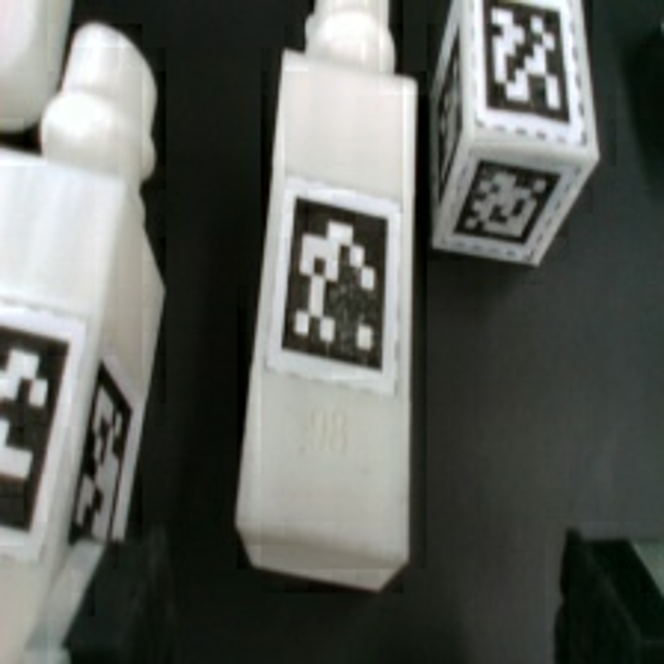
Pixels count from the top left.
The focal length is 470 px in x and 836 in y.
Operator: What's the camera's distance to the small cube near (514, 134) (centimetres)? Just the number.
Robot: 10.7
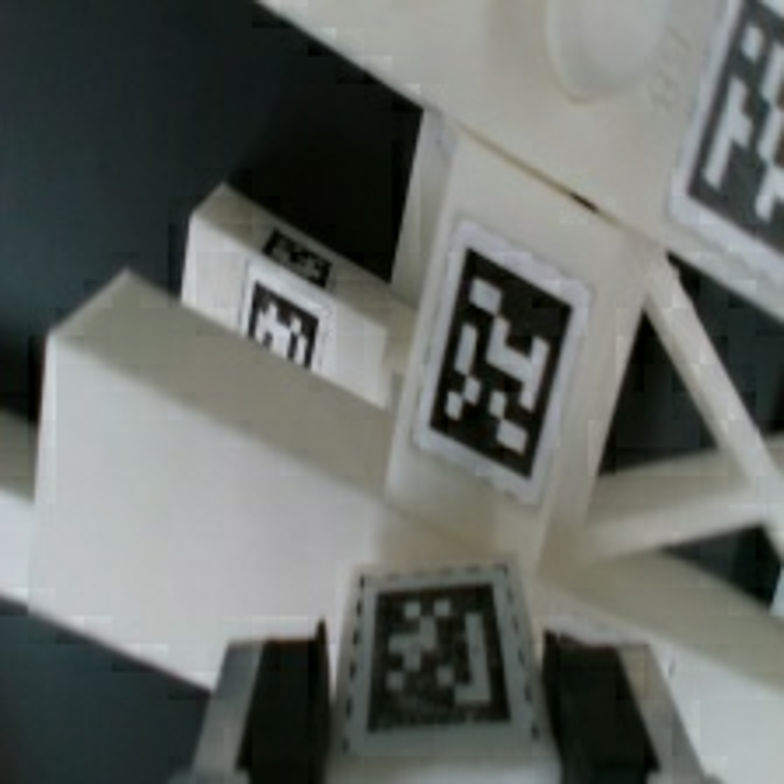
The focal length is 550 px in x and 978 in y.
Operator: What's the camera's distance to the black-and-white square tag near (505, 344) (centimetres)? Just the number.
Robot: 10.0
